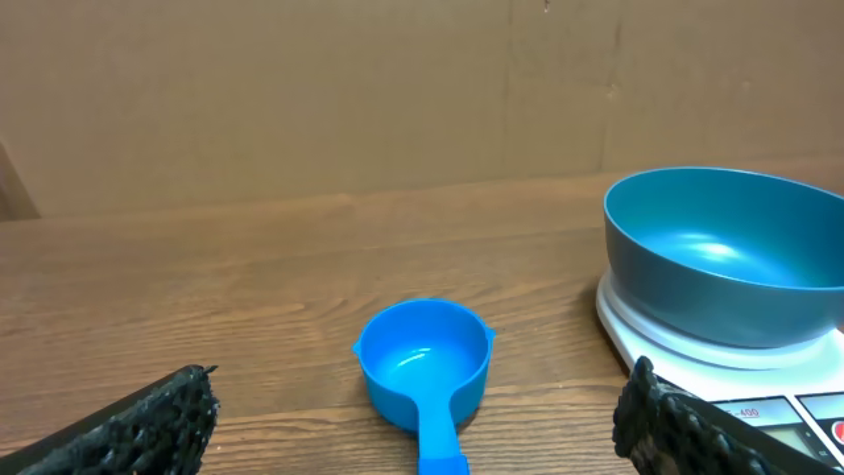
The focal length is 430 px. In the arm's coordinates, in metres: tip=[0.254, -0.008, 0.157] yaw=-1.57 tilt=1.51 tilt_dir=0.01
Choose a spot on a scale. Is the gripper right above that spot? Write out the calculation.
Scale: pixel (774, 384)
Going straight down, the gripper lands: below the picture
Offset right in the picture: about 0.214 m
Offset up in the picture: about 0.121 m
Picture right, in the arm's axes = (cos(yaw), sin(yaw)) = (cos(-1.57), sin(-1.57)) = (0.001, -1.000)
Picture up, in the arm's axes = (-sin(yaw), cos(yaw)) = (1.000, 0.001)
Move = offset right * picture right + offset up * picture up = 0.214 * (0.001, -1.000) + 0.121 * (1.000, 0.001) = (0.121, -0.214) m
Goal = tip + move = (0.254, -0.008) + (0.121, -0.214) = (0.375, -0.222) m
Length of the move = sqrt(0.121^2 + (-0.214)^2) = 0.246 m
Lined up (within 0.02 m)? 0.246 >= 0.02, so no
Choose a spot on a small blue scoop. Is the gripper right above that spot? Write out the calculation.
Small blue scoop: pixel (423, 347)
Going straight down, the gripper lands: below the picture
Offset right in the picture: about -0.006 m
Offset up in the picture: about 0.175 m
Picture right, in the arm's axes = (cos(yaw), sin(yaw)) = (cos(-1.57), sin(-1.57)) = (0.001, -1.000)
Picture up, in the arm's axes = (-sin(yaw), cos(yaw)) = (1.000, 0.001)
Move = offset right * picture right + offset up * picture up = -0.006 * (0.001, -1.000) + 0.175 * (1.000, 0.001) = (0.175, 0.006) m
Goal = tip + move = (0.254, -0.008) + (0.175, 0.006) = (0.429, -0.002) m
Length of the move = sqrt(0.175^2 + 0.006^2) = 0.175 m
Lined up (within 0.02 m)? 0.175 >= 0.02, so no
